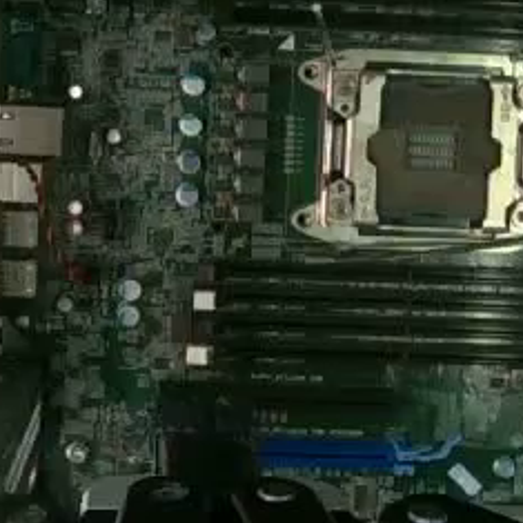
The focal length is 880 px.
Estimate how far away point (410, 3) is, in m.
0.332
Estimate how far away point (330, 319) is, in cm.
33.5
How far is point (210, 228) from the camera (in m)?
0.335
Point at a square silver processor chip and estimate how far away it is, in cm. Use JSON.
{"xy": [432, 134], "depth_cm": 33.3}
